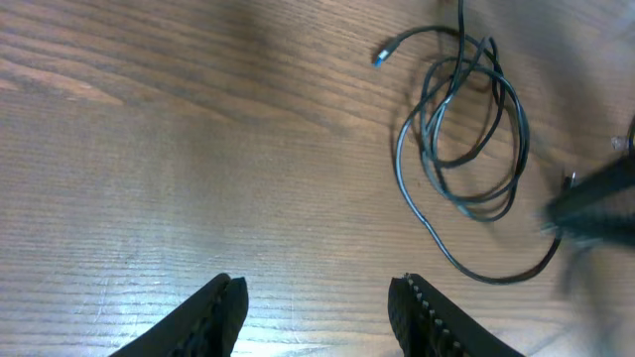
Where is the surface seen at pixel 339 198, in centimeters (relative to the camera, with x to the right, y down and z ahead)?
(1.7, 1.7, 28.4)

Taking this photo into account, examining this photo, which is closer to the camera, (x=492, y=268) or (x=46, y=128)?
(x=46, y=128)

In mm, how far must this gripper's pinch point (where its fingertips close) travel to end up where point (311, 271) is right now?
181

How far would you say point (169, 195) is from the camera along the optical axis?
23.8 cm

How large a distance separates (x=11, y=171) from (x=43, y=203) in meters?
0.028

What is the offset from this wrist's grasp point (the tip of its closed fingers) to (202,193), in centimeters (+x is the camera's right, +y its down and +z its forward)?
(-8.9, -2.2, 15.1)

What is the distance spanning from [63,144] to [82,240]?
0.067 m

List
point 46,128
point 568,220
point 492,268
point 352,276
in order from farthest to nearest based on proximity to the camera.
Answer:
1. point 492,268
2. point 352,276
3. point 46,128
4. point 568,220

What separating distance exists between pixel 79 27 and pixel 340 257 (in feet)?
0.863

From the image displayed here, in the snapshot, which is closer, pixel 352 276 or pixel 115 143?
pixel 115 143

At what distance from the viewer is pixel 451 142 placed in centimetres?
32.8

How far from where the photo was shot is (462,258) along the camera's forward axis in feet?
1.063

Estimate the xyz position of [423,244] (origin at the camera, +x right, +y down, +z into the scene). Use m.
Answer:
(0.099, 0.063, 0.309)

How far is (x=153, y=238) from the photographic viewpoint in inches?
9.18

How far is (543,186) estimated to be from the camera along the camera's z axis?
1.206 feet

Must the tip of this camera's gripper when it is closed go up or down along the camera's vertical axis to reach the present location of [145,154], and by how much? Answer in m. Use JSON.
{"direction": "up", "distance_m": 0.052}

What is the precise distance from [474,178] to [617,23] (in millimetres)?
334

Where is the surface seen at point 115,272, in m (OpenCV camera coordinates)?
(-0.143, 0.065, 0.224)

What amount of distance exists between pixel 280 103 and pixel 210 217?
10.8 centimetres

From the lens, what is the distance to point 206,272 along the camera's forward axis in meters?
0.244

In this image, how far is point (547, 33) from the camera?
0.386 m

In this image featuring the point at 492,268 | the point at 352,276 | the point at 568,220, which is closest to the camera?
the point at 568,220

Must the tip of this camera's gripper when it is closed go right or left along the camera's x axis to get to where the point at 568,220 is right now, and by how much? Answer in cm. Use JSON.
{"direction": "right", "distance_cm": 14.9}

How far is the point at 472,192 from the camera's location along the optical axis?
0.333m

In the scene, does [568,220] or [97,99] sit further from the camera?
[97,99]

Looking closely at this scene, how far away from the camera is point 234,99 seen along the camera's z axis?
0.847 feet

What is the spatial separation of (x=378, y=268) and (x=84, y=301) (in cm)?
22.6
